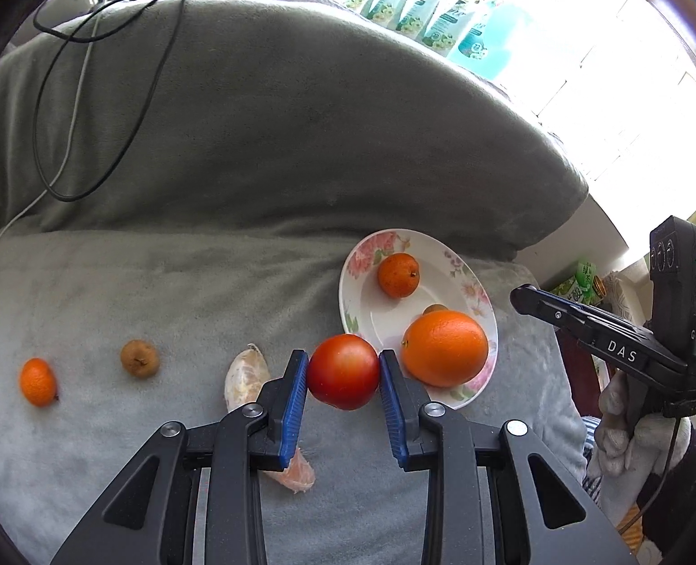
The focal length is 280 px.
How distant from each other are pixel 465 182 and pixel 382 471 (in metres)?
0.290

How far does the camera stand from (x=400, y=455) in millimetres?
65

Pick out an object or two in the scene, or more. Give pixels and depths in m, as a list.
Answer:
- tomato [343,371]: 0.103 m

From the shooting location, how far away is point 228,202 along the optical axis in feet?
0.783

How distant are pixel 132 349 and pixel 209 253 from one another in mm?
106

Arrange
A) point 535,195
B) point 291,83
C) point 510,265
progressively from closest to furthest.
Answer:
point 291,83 → point 535,195 → point 510,265

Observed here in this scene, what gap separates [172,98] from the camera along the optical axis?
135mm

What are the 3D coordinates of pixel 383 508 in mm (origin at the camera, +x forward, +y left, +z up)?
(163, -29, -179)

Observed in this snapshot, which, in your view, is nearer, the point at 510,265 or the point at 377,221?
the point at 377,221

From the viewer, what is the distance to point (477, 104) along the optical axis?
184 mm

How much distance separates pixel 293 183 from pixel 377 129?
0.293 ft

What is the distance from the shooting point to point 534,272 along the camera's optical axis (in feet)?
1.890

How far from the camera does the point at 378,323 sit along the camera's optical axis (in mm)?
243

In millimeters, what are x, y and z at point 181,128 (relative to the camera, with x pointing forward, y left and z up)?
(159, 126, 118)

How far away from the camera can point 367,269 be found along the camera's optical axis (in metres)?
0.249

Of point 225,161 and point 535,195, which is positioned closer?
point 225,161

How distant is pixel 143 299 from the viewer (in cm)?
17.5

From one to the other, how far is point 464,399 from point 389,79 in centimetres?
26.6
